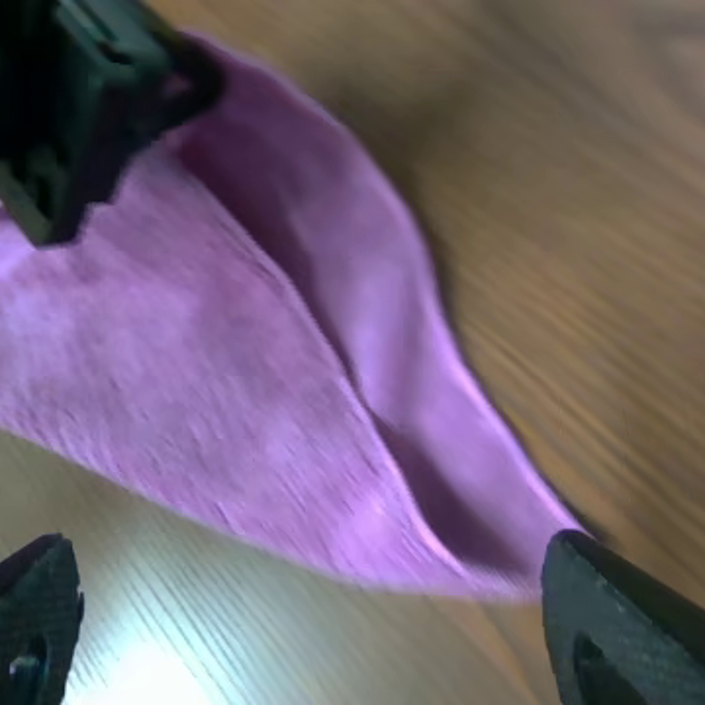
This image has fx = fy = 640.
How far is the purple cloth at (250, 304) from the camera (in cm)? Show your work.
Physical size ~ 18.7 cm
Edges: (156, 502), (337, 124)
Apparent size = sqrt((337 - 156)**2 + (502 - 124)**2) = 419 px
Depth = focal length * physical size / apparent size = 640 * 18.7 / 419 = 28.6 cm
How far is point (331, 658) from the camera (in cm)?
23.7
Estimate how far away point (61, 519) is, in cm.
28.6
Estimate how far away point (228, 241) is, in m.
0.31
